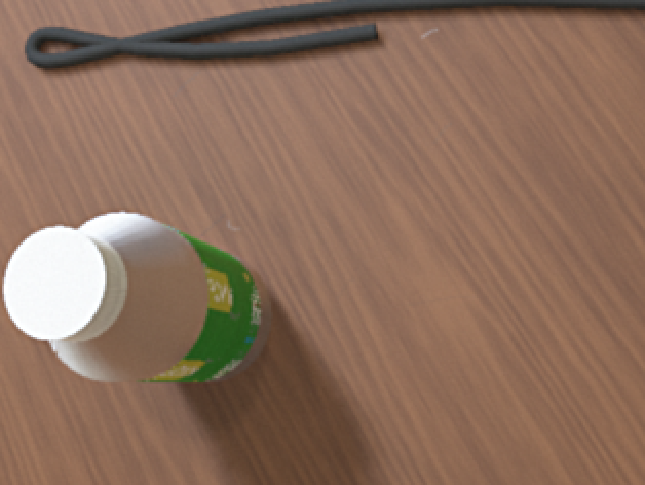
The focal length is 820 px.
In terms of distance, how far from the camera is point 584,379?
29.2cm

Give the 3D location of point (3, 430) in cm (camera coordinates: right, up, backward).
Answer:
(-13.3, -7.8, -34.0)

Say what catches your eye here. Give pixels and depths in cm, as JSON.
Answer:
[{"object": "bottle", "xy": [138, 301], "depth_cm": 23.0}]

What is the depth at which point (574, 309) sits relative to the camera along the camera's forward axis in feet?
0.973

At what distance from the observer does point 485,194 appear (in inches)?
12.21

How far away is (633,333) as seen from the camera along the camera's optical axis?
0.954 ft

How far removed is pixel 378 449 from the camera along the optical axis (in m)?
0.304

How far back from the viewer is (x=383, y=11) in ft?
1.076

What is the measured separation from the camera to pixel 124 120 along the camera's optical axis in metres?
0.351

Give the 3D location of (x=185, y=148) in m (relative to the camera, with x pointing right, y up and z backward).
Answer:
(-0.057, 0.039, -0.342)

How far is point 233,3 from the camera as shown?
0.348 metres
